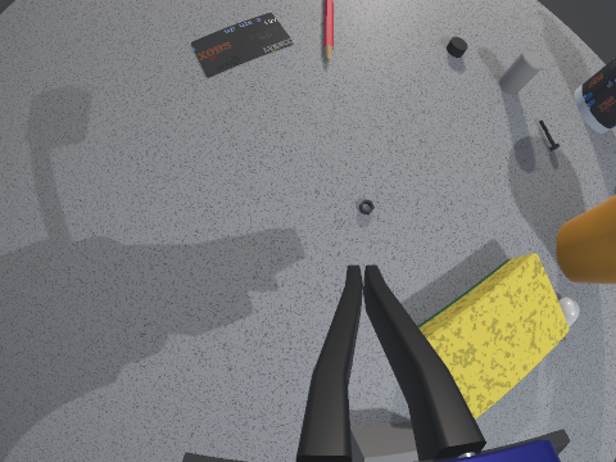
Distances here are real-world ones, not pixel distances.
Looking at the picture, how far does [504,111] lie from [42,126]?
463 millimetres

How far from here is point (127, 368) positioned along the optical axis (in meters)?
0.205

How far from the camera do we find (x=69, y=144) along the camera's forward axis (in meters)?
0.238

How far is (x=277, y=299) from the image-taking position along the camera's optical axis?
0.727 feet

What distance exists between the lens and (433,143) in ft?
0.829

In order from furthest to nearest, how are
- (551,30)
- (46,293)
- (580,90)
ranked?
(551,30) → (580,90) → (46,293)

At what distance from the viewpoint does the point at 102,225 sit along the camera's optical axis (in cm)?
22.5

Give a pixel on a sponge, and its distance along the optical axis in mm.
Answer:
(498, 330), 186 mm

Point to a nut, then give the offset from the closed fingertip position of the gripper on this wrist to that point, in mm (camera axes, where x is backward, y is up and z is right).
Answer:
(371, 207), offset (-67, 43, 18)

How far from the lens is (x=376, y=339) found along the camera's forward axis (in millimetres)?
219

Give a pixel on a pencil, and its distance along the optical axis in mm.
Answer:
(329, 28), 264 mm

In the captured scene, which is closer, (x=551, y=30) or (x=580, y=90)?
(x=580, y=90)

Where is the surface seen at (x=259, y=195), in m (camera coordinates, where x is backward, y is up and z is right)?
(-0.236, 0.026, -0.035)

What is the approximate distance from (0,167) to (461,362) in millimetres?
450

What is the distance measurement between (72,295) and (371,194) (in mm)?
252

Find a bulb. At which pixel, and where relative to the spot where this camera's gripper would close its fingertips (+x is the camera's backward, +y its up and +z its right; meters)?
(569, 311), offset (-0.040, -0.042, 0.190)

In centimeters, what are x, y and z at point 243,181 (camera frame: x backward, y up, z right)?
(-23.8, 3.7, -4.8)

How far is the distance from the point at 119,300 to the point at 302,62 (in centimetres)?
24.8

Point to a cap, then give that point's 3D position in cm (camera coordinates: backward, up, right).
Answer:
(457, 46), at (-26.4, 18.4, 14.6)

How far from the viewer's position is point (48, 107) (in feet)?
0.806

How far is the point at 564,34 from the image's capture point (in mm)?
311

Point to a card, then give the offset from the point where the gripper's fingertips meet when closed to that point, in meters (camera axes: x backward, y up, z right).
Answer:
[240, 44], offset (-0.098, 0.198, -0.092)

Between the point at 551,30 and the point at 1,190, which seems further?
the point at 551,30
